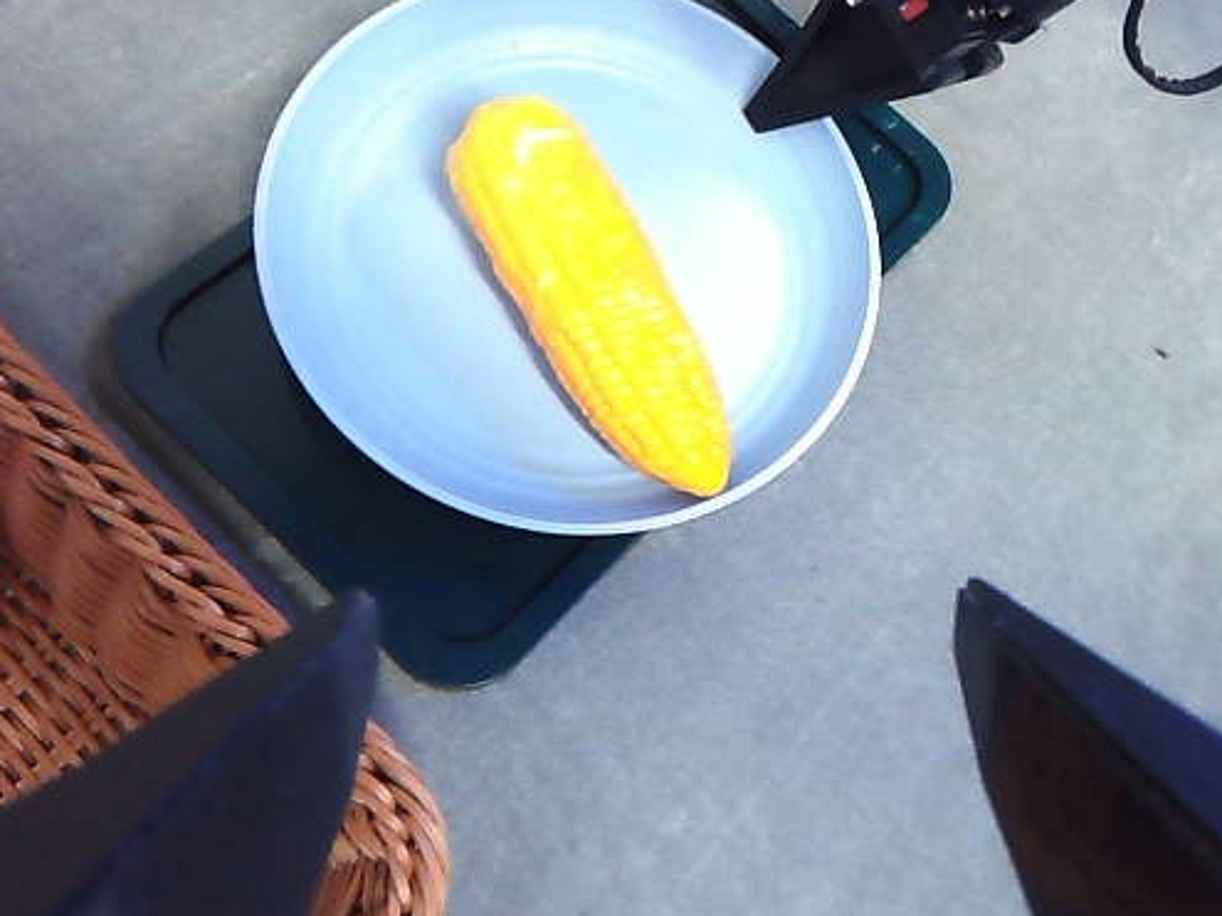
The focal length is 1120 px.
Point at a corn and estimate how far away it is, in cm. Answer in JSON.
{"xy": [549, 216], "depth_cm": 36.7}
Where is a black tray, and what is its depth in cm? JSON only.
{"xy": [467, 591], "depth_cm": 34.2}
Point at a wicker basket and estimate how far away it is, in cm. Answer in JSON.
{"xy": [117, 616], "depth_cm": 29.1}
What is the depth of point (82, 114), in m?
0.382
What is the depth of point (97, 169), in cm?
37.6
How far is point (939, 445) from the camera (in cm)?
39.6
